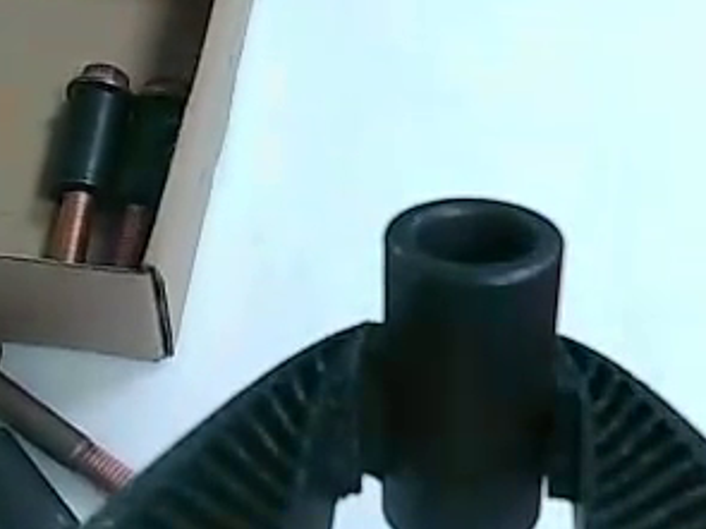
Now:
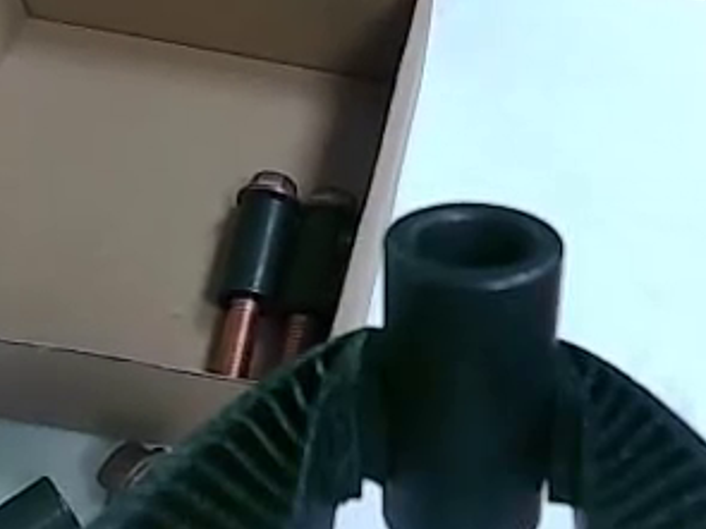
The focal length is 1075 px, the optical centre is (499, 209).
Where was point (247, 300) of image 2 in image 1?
[80, 192]
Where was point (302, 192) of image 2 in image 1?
[134, 84]
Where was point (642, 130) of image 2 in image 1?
[483, 18]
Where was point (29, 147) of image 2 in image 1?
out of view
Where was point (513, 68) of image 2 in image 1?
out of view
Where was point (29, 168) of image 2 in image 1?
out of view
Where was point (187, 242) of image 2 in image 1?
[16, 140]
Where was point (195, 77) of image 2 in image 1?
out of view
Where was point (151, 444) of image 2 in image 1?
out of view
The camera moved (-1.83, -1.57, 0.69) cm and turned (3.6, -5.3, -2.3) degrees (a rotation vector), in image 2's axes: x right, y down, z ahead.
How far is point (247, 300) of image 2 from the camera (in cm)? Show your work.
Match in image 1: (80, 192)
Lens distortion: small
With the camera's turn undone = (80, 192) rotated by (-3.6, 5.3, 2.3) degrees = (190, 245)
Disparity in x = 190 - 247 = -57 px
Pixels from centre = 190 - 499 = -309 px
Depth = (focal length × move right - pixels from centre × move ahead) / disparity = (1075 × (-1.83) - (-309) × 0.69) / (-57) = (-1967.25 - (-213.21)) / (-57) = -1754.04 / (-57) = 30.8 cm
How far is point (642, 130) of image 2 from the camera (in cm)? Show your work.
Match in image 1: (483, 18)
Lens distortion: small
With the camera's turn undone = (483, 18) rotated by (-3.6, 5.3, 2.3) degrees = (589, 88)
Disparity in x = 589 - 642 = -53 px
Pixels from centre = 589 - 499 = 90 px
Depth = (focal length × move right - pixels from centre × move ahead) / disparity = (1075 × (-1.83) - 90 × 0.69) / (-53) = (-1967.25 - 62.1) / (-53) = -2029.35 / (-53) = 38.3 cm
